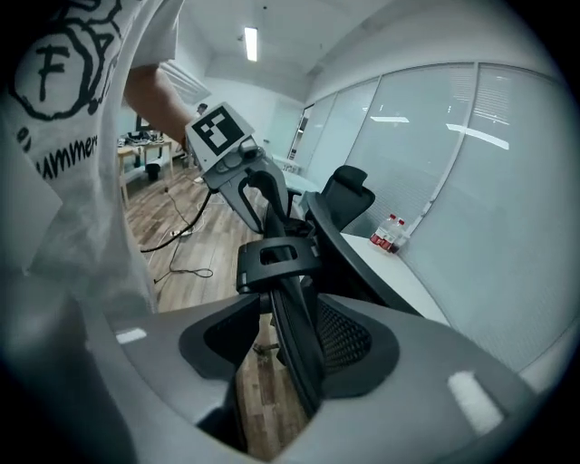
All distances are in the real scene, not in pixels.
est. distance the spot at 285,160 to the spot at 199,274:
2.75 m
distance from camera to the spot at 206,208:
1.76 m
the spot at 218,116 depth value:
0.14 m
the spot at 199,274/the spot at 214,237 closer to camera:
the spot at 199,274
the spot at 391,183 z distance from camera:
0.92 m
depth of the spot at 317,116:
2.35 m
